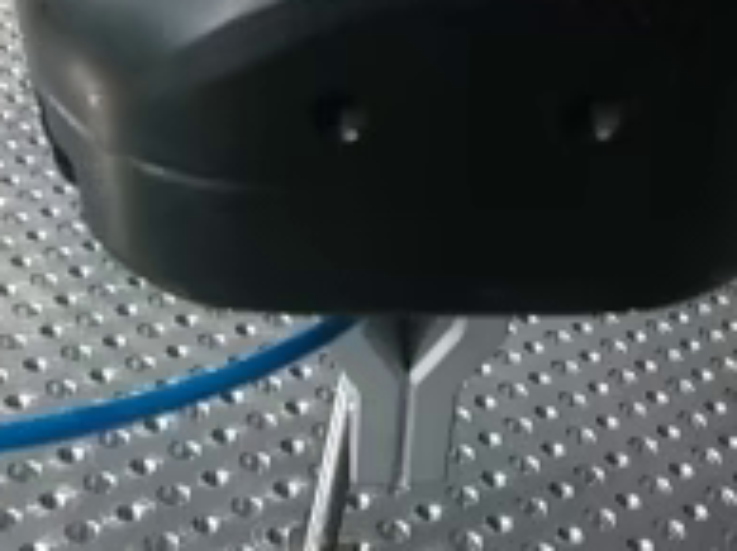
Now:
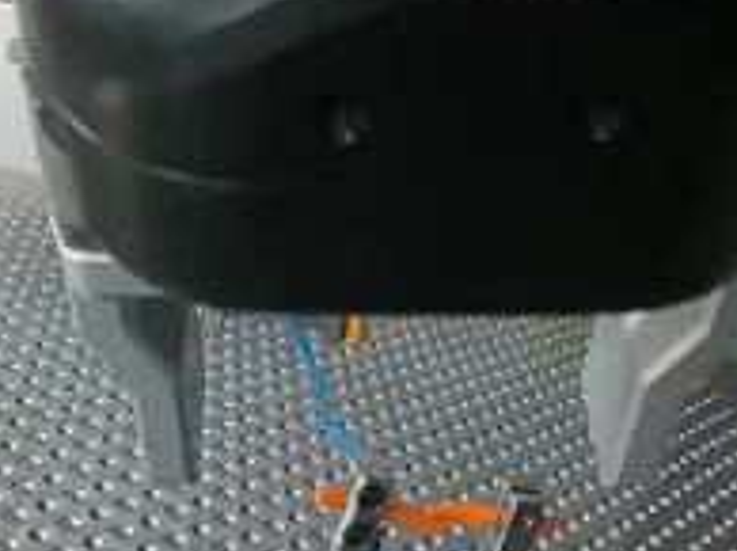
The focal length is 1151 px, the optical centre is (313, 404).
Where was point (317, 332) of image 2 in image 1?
hidden
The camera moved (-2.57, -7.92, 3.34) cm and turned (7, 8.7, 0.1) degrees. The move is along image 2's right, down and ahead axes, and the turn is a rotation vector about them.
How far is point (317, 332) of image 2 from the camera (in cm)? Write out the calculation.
Same point in image 1: hidden, so can't triangulate
Depth by eye ~ 65.6 cm
